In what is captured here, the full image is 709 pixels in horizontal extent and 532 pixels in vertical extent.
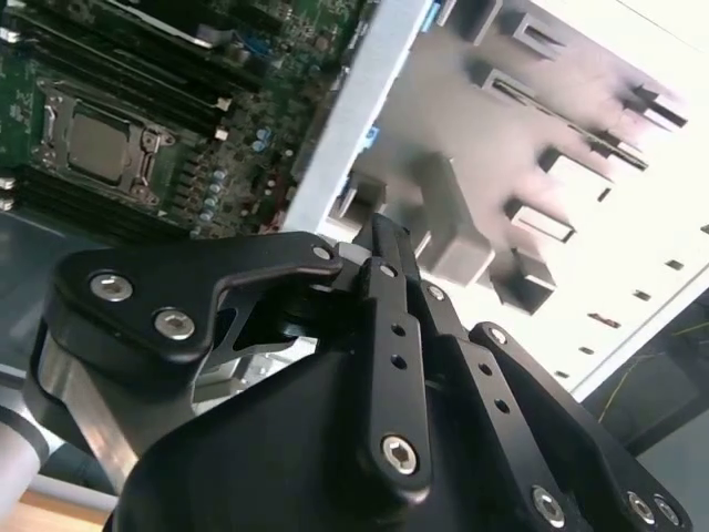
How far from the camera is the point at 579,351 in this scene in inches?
18.12

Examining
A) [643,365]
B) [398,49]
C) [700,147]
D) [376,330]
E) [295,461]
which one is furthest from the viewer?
[643,365]

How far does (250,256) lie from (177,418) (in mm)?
41

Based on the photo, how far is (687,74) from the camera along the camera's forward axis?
0.32m

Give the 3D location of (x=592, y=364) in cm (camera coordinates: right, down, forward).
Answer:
(25.7, 10.9, 46.8)

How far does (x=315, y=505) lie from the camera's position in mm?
60

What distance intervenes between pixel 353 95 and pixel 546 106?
0.22 m

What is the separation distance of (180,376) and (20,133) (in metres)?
0.37

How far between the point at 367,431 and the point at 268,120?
299mm

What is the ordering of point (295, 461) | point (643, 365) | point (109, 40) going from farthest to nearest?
point (643, 365) > point (109, 40) > point (295, 461)

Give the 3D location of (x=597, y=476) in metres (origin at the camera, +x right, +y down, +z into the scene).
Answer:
(0.048, 0.042, 0.084)

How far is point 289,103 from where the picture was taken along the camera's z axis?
31.9 cm

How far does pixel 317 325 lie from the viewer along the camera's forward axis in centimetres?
11.5

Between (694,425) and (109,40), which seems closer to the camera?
(109,40)

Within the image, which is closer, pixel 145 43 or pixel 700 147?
pixel 145 43

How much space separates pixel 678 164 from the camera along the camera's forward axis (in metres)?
0.35

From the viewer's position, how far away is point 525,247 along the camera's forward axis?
0.39m

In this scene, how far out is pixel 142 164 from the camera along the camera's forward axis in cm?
34.3

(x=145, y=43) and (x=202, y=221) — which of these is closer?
(x=145, y=43)

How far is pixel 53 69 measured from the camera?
0.31m

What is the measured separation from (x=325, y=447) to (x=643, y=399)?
198.3 centimetres

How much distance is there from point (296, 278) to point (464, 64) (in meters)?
0.27

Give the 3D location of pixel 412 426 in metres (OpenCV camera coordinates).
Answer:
(0.010, 0.026, 0.071)
